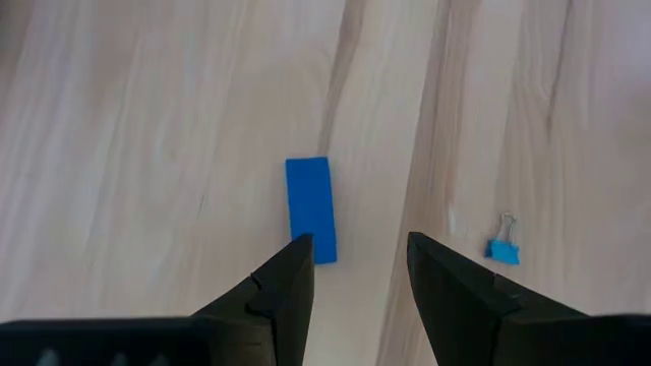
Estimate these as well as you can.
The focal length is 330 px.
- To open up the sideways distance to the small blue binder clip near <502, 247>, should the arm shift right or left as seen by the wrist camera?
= left
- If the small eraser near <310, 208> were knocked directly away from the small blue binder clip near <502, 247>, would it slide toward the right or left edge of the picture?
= left
